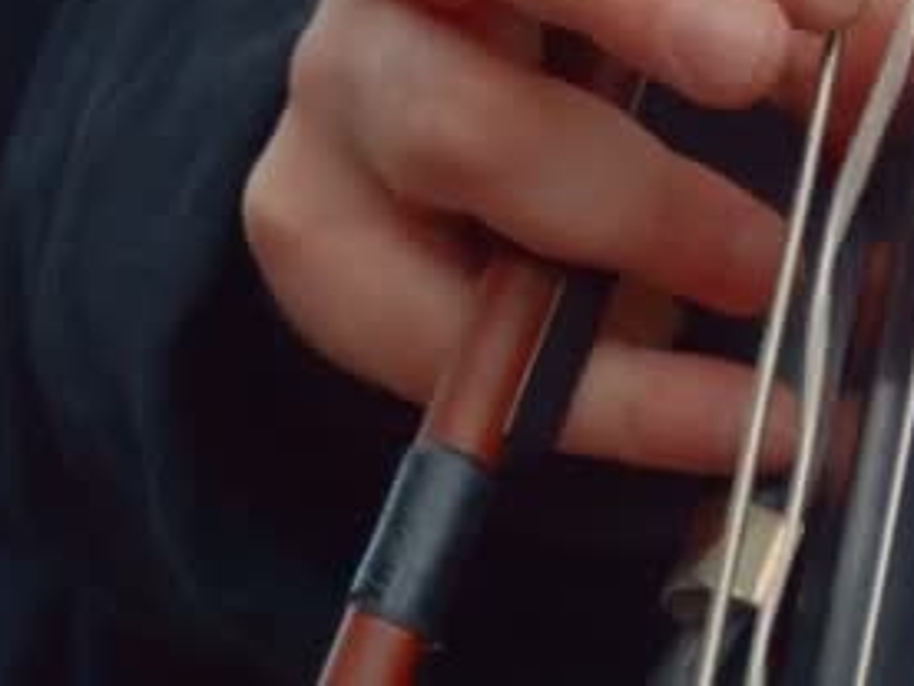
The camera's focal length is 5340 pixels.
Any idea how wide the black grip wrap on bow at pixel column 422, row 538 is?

about 0.011 metres

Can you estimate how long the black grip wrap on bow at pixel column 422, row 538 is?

about 0.022 metres

